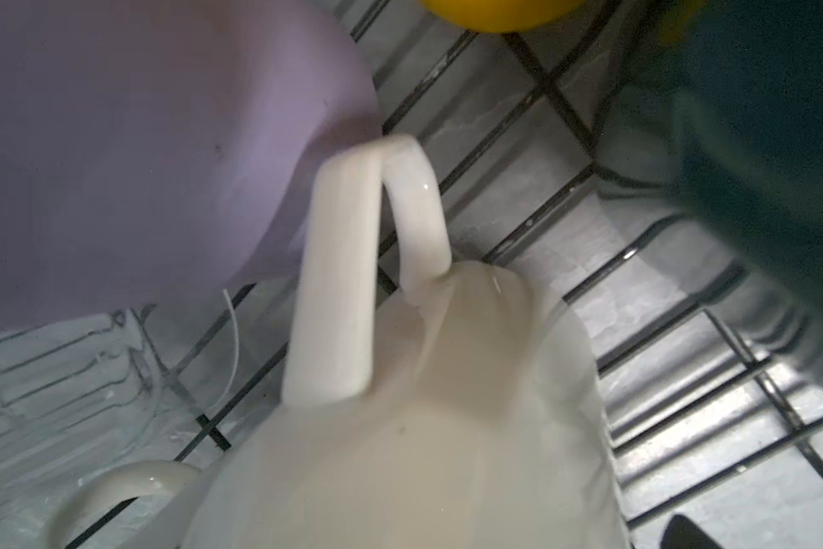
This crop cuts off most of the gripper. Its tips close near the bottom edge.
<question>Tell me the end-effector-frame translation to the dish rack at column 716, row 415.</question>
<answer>It's 10.1 cm right, 2.1 cm down and 6.2 cm forward.</answer>
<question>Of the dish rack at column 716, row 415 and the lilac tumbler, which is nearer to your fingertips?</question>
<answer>The lilac tumbler, it's closer.</answer>
